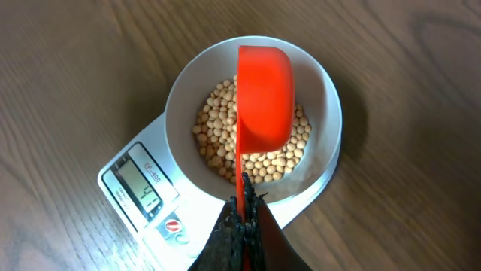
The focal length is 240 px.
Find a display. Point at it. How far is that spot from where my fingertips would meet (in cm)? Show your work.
Where the fingertips would meet: pixel (237, 223), depth ~ 9.5 cm
Display: pixel (149, 199), depth ~ 22.6 cm
Forward = object depth - fingertip depth = 22.6 - 9.5 = 13.1 cm
Right of the fingertips ~ -8.3 cm
Down from the fingertips ~ 2.6 cm
Distance = sqrt(forward**2 + right**2 + down**2) = sqrt(13.1**2 + (-8.3)**2 + 2.6**2) = 15.7 cm
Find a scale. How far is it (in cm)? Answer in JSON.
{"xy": [167, 211], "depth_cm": 22.1}
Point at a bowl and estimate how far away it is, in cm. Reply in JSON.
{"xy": [211, 68], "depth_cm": 19.0}
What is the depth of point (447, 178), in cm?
22.1
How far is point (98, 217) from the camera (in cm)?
24.6
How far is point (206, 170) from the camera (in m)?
0.189
